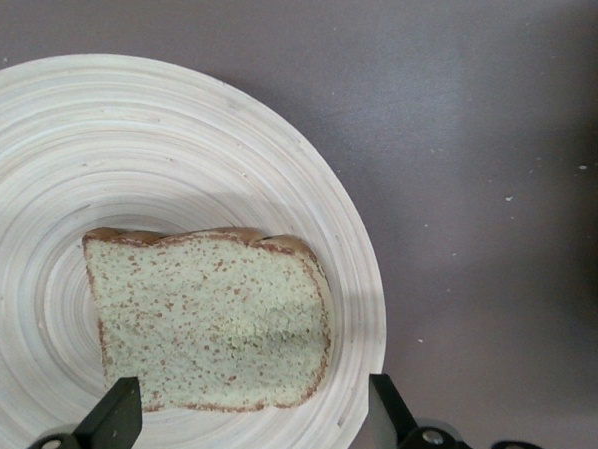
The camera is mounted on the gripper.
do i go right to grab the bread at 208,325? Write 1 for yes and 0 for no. 0
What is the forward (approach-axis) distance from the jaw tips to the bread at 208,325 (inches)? About 2.7 in
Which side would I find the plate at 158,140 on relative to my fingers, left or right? Left
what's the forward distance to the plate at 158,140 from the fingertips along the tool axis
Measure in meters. About 0.062 m
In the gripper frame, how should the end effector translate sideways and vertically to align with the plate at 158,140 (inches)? 2.2 in to the left and 4.3 in up
